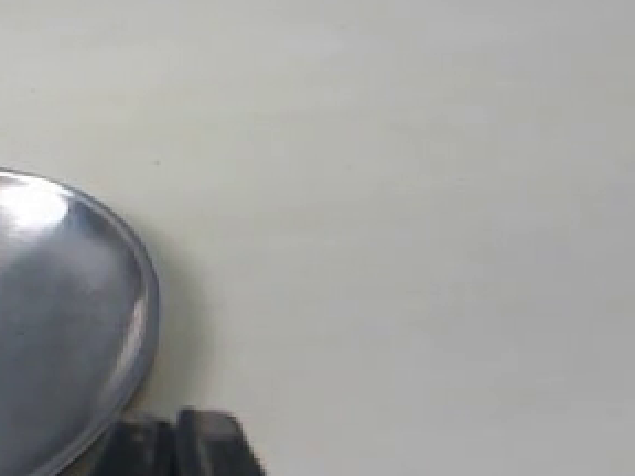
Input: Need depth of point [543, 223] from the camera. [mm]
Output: Roughly 453 millimeters
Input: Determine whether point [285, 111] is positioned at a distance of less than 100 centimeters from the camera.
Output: Yes
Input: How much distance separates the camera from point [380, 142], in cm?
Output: Roughly 50.1 centimeters
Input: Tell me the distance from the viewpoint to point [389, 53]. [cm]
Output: Roughly 56.7 centimeters
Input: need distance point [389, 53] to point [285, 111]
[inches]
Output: Roughly 2.9 inches
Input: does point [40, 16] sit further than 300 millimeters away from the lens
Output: Yes
